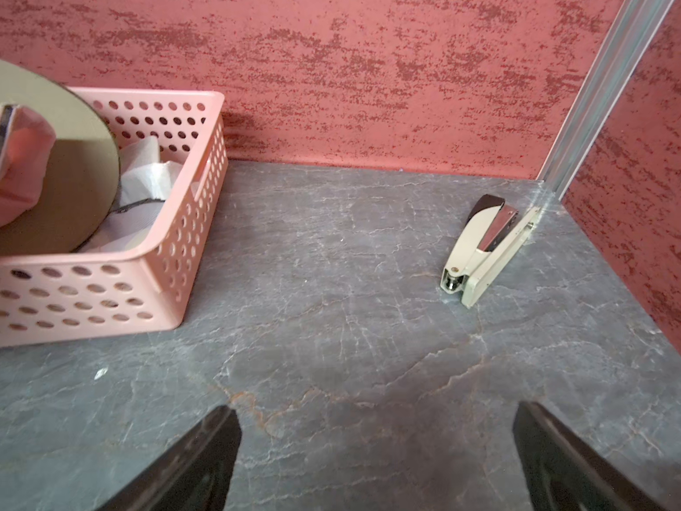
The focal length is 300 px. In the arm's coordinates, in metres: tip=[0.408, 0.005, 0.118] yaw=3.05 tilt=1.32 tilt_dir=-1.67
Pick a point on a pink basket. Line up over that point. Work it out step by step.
Pink basket: pixel (27, 299)
Spot straight below the gripper: (363, 505)
Offset right in the picture ≈ -0.206 m
Offset up in the picture ≈ 0.075 m
Picture right, in the arm's axes = (cos(yaw), sin(yaw)) = (cos(3.05), sin(3.05)) = (-0.996, 0.091)
Picture up, in the arm's axes = (-sin(yaw), cos(yaw)) = (-0.091, -0.996)
Move = offset right · picture right + offset up · picture up = -0.206 · (-0.996, 0.091) + 0.075 · (-0.091, -0.996) = (0.198, -0.093) m
New position = tip + move = (0.408, 0.005) + (0.198, -0.093) = (0.606, -0.088) m
Distance to move = √(0.198² + (-0.093)²) = 0.219 m
Lined up to begin with (within 0.02 m)? 0.219 ≥ 0.02, so no
